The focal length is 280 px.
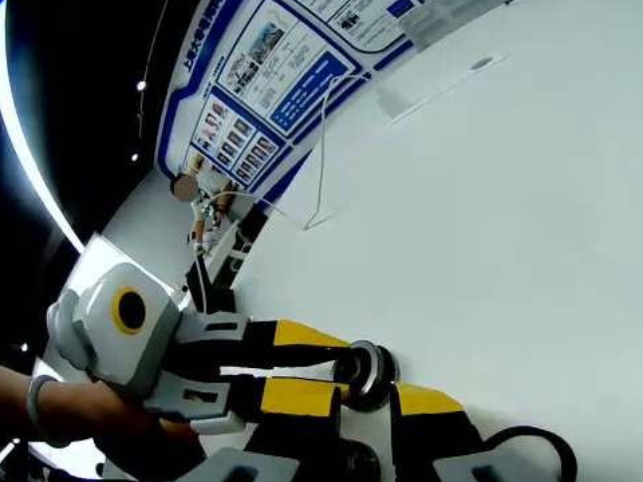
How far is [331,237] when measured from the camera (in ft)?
1.16

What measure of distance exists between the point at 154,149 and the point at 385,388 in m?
4.73

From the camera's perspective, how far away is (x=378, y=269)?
22.7cm

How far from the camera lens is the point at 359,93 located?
2.14 meters

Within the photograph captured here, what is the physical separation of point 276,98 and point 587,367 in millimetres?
2800

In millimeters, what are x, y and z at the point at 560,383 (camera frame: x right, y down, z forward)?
(90, 56, 70)

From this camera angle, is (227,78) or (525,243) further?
(227,78)

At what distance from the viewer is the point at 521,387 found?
0.08m

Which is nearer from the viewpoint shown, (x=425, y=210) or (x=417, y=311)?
(x=417, y=311)

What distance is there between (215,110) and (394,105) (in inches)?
117.10

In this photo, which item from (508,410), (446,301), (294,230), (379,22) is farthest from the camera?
(379,22)

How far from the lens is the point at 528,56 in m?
0.23

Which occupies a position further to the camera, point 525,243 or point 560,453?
point 525,243

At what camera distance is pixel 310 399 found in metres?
0.09

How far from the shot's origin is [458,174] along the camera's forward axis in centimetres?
21.3

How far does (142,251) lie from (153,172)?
131.2cm

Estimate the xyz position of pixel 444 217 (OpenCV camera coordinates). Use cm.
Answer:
(9.0, -1.8, 19.6)

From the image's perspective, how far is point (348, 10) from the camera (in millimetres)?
1546

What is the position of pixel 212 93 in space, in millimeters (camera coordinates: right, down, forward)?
(-1225, -1573, 2599)

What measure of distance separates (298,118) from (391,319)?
106.07 inches

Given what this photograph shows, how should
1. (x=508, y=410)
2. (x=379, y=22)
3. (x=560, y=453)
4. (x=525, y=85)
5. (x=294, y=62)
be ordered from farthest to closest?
(x=294, y=62) > (x=379, y=22) > (x=525, y=85) > (x=508, y=410) > (x=560, y=453)

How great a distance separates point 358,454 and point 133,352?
13.8cm

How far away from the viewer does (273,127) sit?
2733 millimetres
